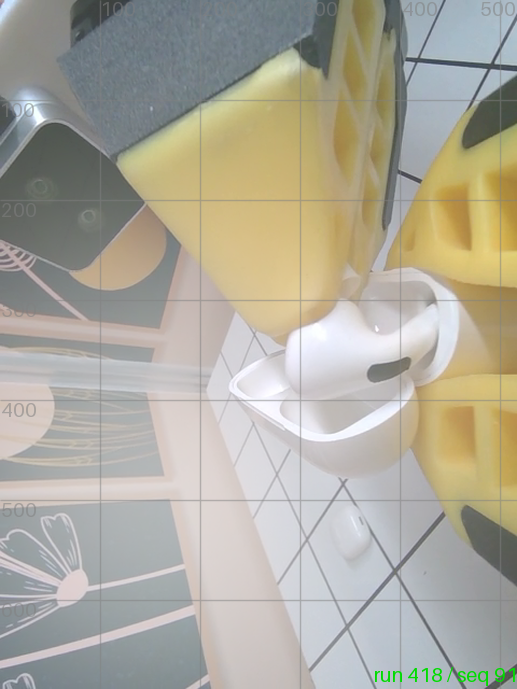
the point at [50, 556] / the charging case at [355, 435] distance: 56.5 cm
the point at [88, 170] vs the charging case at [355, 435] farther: the point at [88, 170]
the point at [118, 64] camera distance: 6.7 cm
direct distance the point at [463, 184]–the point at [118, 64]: 5.6 cm
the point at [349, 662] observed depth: 42.5 cm
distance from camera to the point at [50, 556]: 50.2 cm
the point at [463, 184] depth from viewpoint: 6.2 cm
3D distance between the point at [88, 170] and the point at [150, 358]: 72.9 cm
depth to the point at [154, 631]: 47.2 cm
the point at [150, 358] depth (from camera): 83.3 cm
